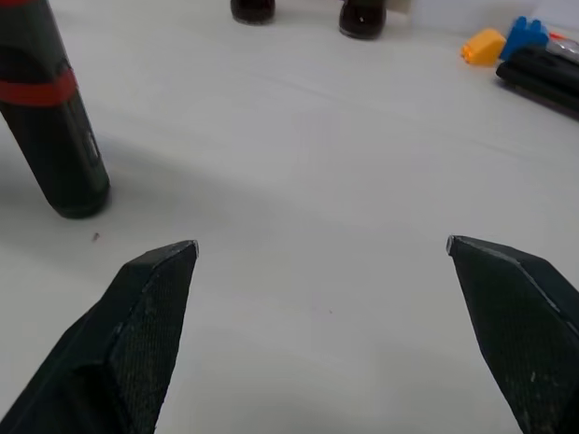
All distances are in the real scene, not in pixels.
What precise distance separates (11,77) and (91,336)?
15.7 cm

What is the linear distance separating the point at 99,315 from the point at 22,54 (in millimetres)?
150

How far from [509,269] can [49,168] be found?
8.22 inches

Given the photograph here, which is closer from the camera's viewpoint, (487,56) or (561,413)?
(561,413)

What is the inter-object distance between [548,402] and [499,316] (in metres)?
0.019

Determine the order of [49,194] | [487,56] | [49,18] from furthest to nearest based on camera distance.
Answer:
[487,56] → [49,194] → [49,18]

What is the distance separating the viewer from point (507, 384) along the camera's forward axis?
0.247 ft

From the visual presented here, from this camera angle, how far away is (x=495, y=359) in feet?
0.263

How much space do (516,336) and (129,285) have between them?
77 mm

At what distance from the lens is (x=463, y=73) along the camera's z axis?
42.4 cm

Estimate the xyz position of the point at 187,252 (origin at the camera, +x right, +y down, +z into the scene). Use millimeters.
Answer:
(-26, 9, 93)

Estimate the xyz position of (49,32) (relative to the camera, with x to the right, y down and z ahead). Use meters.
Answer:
(-0.106, -0.082, 0.160)

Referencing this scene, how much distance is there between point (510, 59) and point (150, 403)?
0.483 meters

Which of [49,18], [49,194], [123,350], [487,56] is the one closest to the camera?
[123,350]

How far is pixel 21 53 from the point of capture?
154 millimetres

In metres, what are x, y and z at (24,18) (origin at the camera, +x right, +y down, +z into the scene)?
(-0.109, -0.082, 0.149)

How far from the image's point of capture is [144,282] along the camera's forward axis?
0.228ft

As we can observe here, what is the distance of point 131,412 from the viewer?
0.202 feet

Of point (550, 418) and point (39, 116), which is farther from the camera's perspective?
point (39, 116)

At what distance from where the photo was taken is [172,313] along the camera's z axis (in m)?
0.081

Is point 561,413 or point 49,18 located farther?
point 49,18

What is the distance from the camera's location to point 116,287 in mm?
68

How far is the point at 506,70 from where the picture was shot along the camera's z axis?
1.333ft
